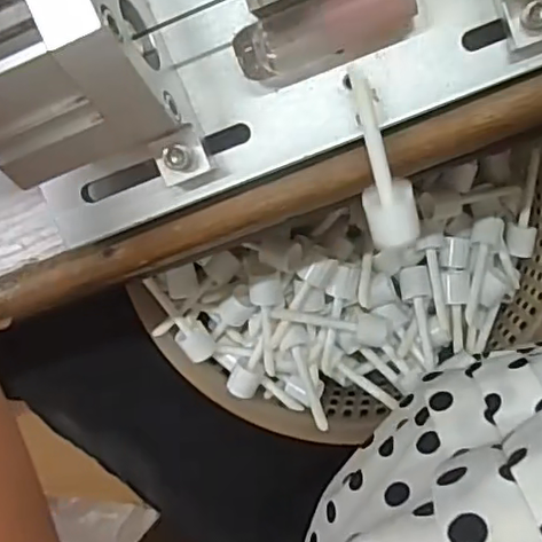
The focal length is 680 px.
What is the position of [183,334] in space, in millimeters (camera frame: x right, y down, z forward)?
(-57, 41, 468)

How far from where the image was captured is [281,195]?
11.49 inches

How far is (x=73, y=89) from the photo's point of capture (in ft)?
0.752

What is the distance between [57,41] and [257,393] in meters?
0.318

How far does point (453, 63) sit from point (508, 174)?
24.6cm

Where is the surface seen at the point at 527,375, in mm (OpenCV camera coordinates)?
(111, 44, 288)

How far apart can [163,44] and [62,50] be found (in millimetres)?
68

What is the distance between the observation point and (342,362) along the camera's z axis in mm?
473

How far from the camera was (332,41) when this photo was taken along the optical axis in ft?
0.859

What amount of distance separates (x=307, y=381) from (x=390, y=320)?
0.068 meters

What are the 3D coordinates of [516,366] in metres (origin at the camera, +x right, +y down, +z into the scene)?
(0.110, 0.041, 0.298)

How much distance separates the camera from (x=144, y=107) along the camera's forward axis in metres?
0.237

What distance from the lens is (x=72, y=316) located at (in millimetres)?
482

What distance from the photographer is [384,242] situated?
281 millimetres

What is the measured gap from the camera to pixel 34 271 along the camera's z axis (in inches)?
12.63

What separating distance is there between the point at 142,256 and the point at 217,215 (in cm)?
4.1

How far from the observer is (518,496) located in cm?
19.2

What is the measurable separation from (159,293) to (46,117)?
0.743 feet
